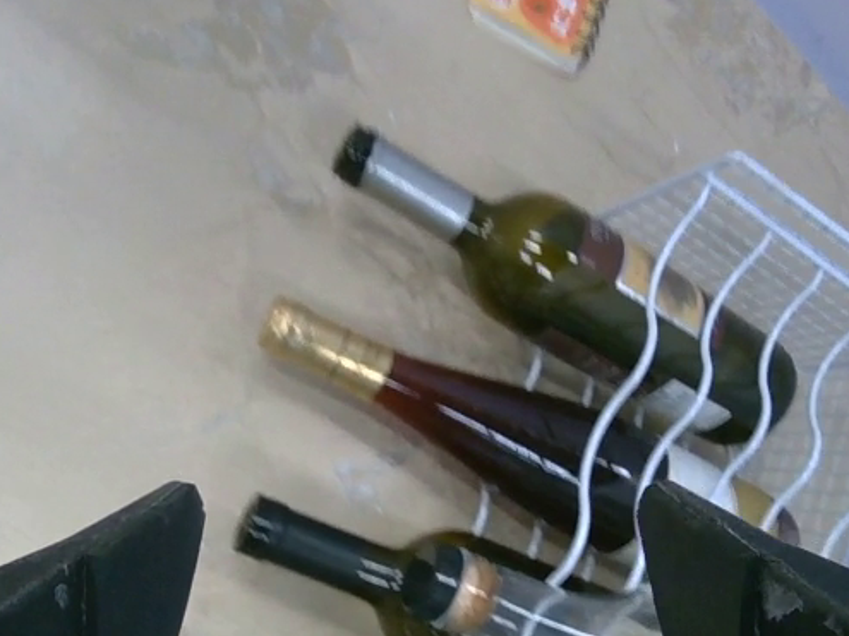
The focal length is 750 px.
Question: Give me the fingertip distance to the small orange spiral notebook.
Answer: 40.3 cm

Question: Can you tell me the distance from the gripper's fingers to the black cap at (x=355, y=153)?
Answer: 24.9 cm

